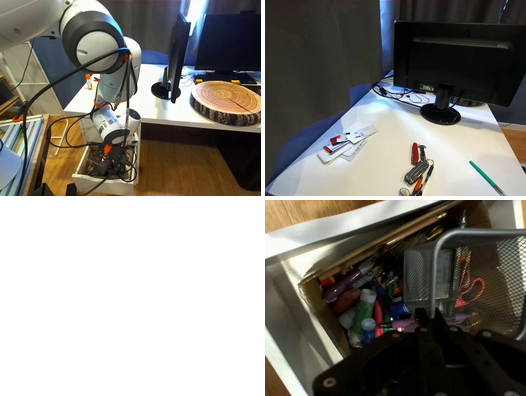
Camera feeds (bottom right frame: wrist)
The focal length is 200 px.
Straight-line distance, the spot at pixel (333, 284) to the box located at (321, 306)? 1.2 inches
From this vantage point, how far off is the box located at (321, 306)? 8.6 inches
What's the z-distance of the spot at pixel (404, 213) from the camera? 8.5 inches
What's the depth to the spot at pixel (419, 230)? 10.5 inches
